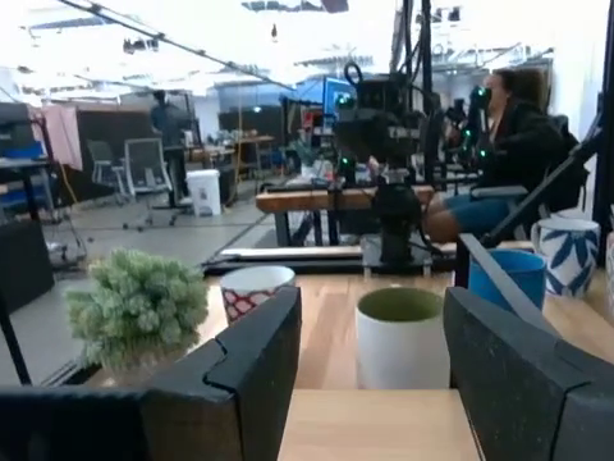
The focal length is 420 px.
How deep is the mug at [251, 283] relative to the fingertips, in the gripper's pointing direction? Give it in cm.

The mug at [251, 283] is 30.6 cm ahead.

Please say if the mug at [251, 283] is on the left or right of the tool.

Left, I think.

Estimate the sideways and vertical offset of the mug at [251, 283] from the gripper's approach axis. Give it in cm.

It's 10.7 cm to the left and 14.8 cm down in the gripper's frame.

